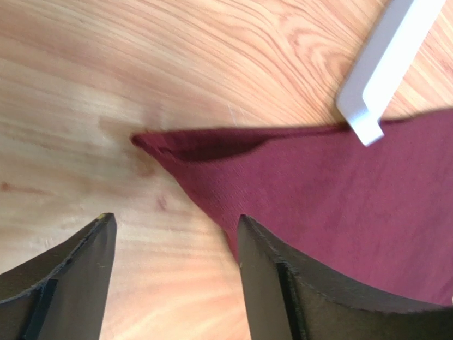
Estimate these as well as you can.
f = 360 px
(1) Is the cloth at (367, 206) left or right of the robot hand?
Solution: right
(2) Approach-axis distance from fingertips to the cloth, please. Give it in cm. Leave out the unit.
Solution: 9.8
